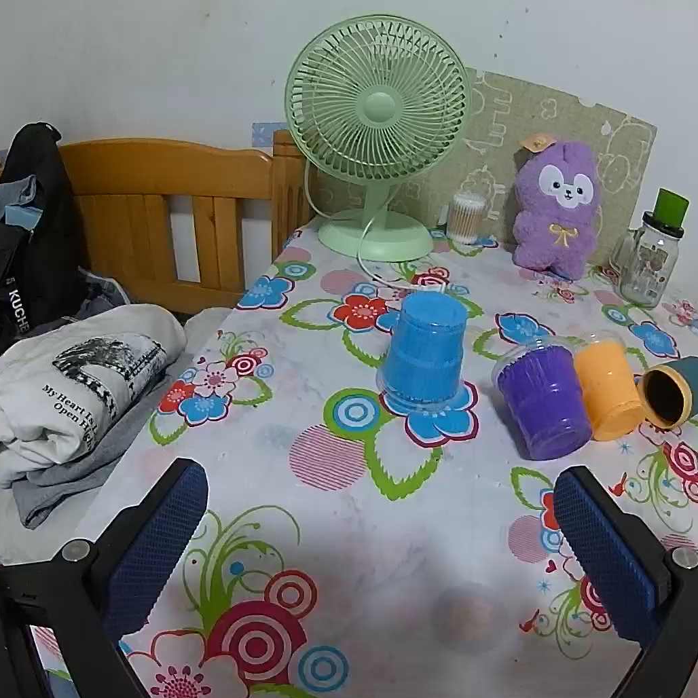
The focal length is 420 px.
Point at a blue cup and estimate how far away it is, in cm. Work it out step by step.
Position in the image: (420, 370)
Edges: (410, 407), (447, 295)
Size in pixels = sqrt((447 - 410)^2 + (407 - 295)^2) = 118 px
Actual size: about 9.7 cm
Depth = focal length * actual size / size in pixels = 420 * 9.7 / 118 = 34.5 cm
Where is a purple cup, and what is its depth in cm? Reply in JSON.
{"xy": [541, 388], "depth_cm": 30.3}
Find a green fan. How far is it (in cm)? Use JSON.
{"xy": [379, 91], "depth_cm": 40.4}
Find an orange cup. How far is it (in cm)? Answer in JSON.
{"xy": [612, 400], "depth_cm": 30.9}
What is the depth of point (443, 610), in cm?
20.9
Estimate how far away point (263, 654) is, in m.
0.174
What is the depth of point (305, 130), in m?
0.447
